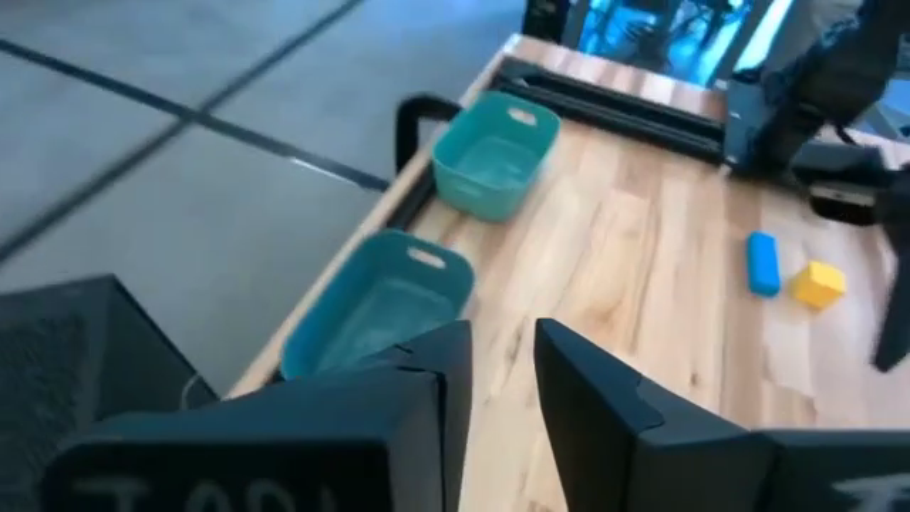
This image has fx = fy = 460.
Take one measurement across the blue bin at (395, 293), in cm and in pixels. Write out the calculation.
Actual span ≈ 14.7 cm
Edges: (292, 332), (461, 256)
Span in pixels = sqrt((461 - 292)^2 + (332 - 256)^2) = 185 px
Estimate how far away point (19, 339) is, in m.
0.65
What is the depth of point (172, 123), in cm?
187.1
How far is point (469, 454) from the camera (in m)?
0.35
